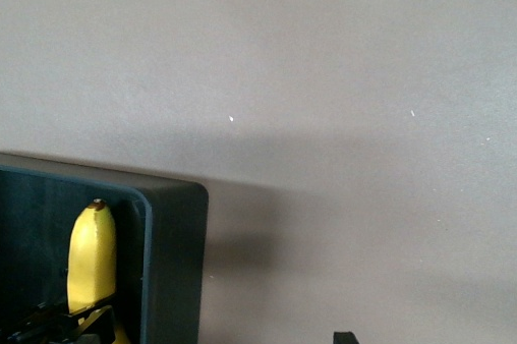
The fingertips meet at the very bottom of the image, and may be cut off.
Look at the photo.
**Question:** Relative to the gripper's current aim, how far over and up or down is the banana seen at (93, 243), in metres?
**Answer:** 0.11 metres left, 0.00 metres up

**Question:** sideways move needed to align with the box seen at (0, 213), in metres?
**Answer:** 0.25 metres left

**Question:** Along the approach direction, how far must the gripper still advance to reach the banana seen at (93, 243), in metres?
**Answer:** 0.17 metres

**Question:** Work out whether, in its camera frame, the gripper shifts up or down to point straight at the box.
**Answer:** Up

